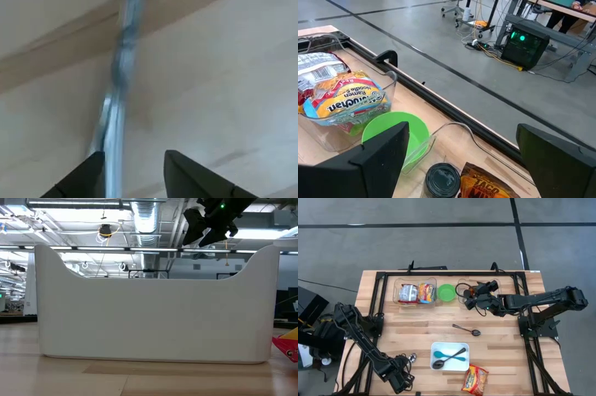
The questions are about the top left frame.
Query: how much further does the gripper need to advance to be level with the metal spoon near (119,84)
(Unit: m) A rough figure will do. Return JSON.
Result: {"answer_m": 0.01}
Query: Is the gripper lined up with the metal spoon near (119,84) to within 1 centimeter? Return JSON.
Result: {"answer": false}
